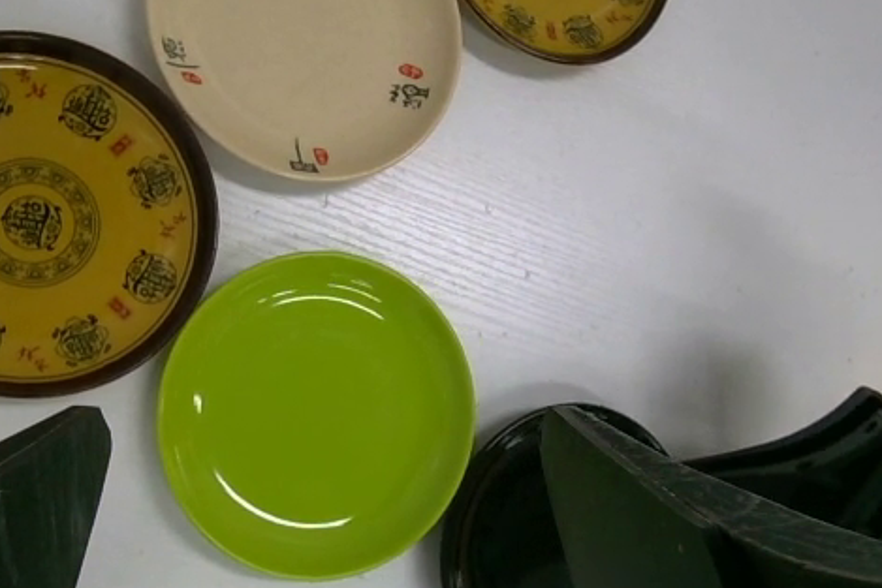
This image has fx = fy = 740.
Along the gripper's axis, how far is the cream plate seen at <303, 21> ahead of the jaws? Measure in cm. 25.5
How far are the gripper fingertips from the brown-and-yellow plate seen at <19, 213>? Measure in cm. 21.9
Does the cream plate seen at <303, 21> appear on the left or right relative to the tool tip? left
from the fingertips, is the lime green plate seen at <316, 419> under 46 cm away Yes.
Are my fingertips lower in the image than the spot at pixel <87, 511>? No.
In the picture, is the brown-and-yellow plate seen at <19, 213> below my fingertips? No.
